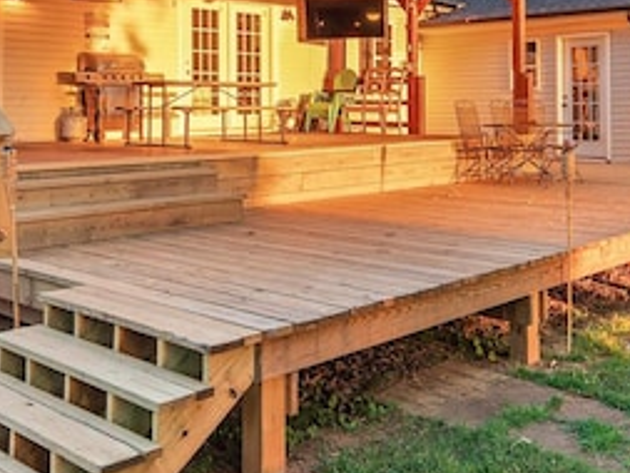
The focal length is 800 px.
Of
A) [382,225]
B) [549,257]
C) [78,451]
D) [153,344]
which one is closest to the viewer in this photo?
[78,451]

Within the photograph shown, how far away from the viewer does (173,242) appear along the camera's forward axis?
524 centimetres

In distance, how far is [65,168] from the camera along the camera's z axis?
5712 millimetres

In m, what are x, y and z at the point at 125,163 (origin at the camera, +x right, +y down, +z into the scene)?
(-1.33, -0.55, 5.98)

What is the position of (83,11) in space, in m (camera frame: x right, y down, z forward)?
(-2.54, -2.53, 9.06)

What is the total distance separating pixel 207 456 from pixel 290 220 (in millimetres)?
2763

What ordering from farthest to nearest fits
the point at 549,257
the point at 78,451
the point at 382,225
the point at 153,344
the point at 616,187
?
the point at 616,187 → the point at 382,225 → the point at 549,257 → the point at 153,344 → the point at 78,451

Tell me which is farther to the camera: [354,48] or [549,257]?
[354,48]

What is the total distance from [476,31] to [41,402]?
37.9ft

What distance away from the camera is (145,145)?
8351 millimetres

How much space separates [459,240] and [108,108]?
4990 mm

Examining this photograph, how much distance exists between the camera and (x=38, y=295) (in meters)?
4.29

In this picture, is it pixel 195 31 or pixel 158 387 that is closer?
pixel 158 387

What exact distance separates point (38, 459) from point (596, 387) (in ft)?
8.61

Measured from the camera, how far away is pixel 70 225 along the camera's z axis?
519cm

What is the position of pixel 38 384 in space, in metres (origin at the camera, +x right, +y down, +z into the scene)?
(-1.12, 0.59, 3.66)

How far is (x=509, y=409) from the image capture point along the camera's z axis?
12.9 feet

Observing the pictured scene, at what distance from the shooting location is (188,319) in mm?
3357

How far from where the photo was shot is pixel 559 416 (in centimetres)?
384

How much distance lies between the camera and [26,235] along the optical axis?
16.4 ft

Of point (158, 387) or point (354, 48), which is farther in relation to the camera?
point (354, 48)

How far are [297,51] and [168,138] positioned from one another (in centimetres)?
291

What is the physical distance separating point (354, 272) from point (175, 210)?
6.44 feet
